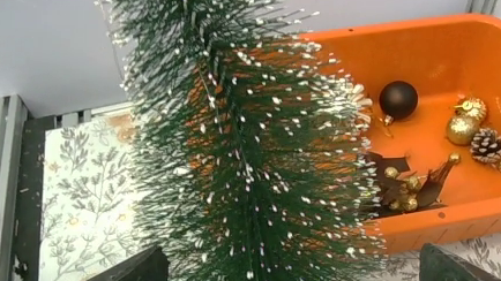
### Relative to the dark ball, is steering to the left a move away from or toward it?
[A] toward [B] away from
[B] away from

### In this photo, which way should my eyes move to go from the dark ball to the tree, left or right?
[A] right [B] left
[B] left

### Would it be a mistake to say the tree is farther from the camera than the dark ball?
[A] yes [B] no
[A] yes

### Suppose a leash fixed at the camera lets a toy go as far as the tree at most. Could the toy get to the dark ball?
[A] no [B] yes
[A] no

